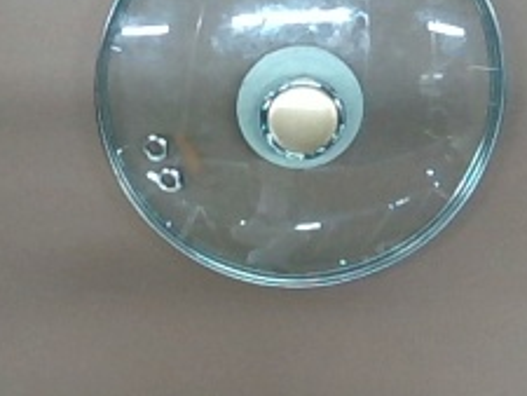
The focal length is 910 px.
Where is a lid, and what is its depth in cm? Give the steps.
Position in the image: (300, 78)
Endpoints: (97, 85), (504, 85)
Apparent size = 504 - 97 = 407 px
True size ≈ 23.9 cm
Distance = focal length × true size / apparent size = 910 × 23.9 / 407 = 53.4 cm
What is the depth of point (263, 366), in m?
0.59
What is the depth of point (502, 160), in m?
0.55
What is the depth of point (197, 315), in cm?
58.1
